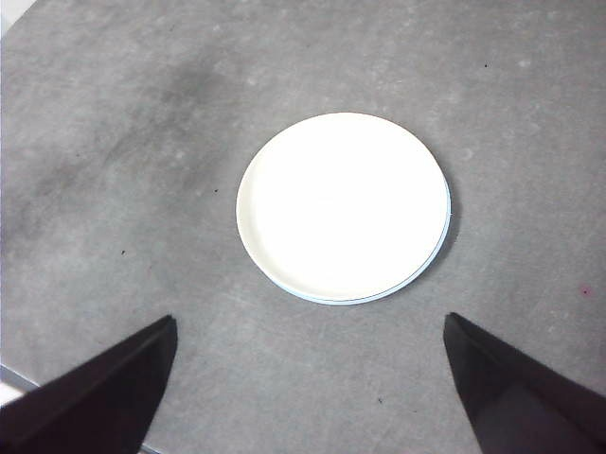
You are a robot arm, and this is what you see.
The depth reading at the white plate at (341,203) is 44.0 centimeters.
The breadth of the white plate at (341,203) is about 20.3 centimeters.
